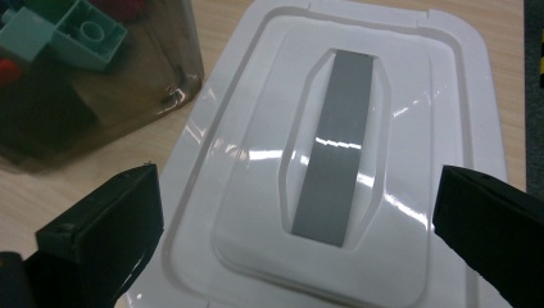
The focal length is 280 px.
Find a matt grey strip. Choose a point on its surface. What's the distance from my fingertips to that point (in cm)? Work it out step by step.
Where the fingertips would meet: pixel (293, 175), depth ≈ 11.2 cm
Matt grey strip: pixel (334, 146), depth ≈ 14.8 cm
Forward = object depth − fingertip depth = 14.8 − 11.2 = 3.6 cm
Right of the fingertips ≈ 2.5 cm
Down from the fingertips ≈ -1.2 cm
Straight-line distance = √(forward² + right² + down²) = √(3.6² + 2.5² + (-1.2)²) = 4.5 cm
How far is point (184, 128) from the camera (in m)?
0.16
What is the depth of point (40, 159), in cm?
15.4
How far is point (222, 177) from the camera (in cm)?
14.7
